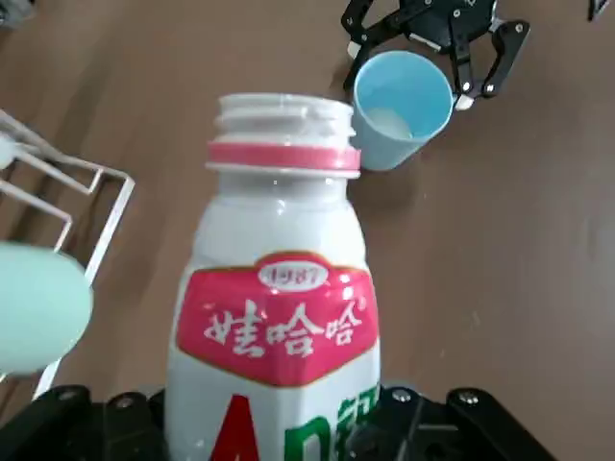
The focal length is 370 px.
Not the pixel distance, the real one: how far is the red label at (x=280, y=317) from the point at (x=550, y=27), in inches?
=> I get 19.9 inches.
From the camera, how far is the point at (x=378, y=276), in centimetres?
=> Roughly 33.1 centimetres.
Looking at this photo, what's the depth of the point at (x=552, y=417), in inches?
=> About 12.5 inches.
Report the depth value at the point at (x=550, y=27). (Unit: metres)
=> The camera is 0.416 metres from the point at (x=550, y=27).
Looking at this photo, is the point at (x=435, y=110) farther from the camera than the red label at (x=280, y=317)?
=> Yes
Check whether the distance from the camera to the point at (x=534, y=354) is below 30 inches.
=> Yes
